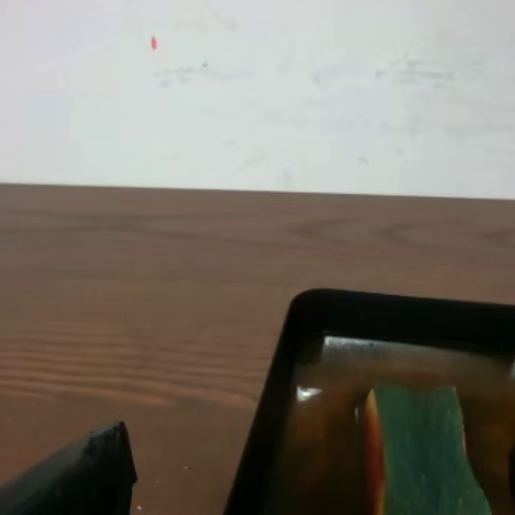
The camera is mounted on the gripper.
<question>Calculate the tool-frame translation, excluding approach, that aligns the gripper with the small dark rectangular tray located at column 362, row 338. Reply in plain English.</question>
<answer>To line the gripper up with the small dark rectangular tray located at column 362, row 338 in its own frame, it should move 28 mm right and 134 mm down.</answer>
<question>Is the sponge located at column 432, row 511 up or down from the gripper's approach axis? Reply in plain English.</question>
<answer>In the gripper frame, pointing straight at the sponge located at column 432, row 511 requires the gripper to move down.</answer>
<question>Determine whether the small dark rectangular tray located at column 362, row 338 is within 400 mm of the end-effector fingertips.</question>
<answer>Yes.</answer>
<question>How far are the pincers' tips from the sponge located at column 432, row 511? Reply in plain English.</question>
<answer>Measured at the fingertips, my distance to the sponge is 159 mm.</answer>
